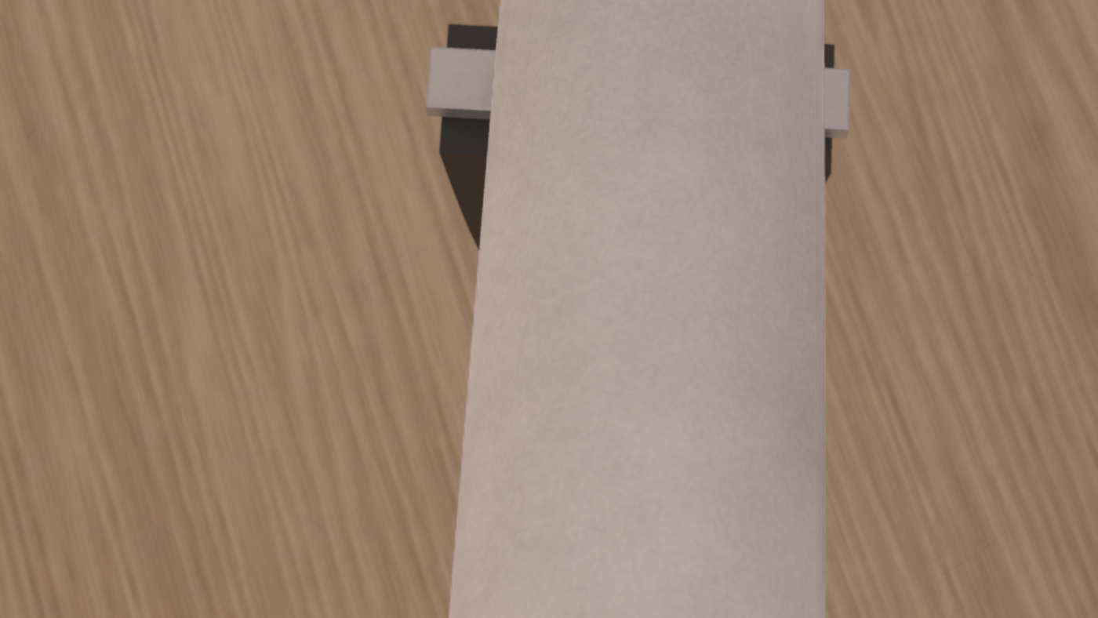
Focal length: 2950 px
Could you work out the distance between the point at column 732, row 318 and the point at column 469, row 564 in centimetres?
=> 4.5
Could you check if the point at column 830, row 518 is closer to the camera than 340 cm?
=> yep
What distance separates the point at column 732, row 318 from the camera in centimetres?
=> 36.5
Estimate the distance between the camera and the point at column 469, row 564. (in centimetres)
=> 35.6
How far does the camera sit from the point at column 795, row 390 in centimetres?
=> 36.8
